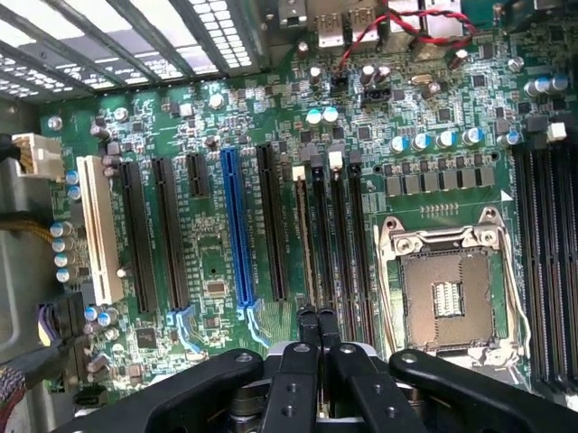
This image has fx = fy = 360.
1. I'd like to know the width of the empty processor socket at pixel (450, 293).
4.7 centimeters
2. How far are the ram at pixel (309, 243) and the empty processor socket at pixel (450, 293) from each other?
8.7 centimeters
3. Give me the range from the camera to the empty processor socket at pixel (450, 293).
20.4 centimeters
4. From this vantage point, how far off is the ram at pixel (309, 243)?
20.6 centimeters
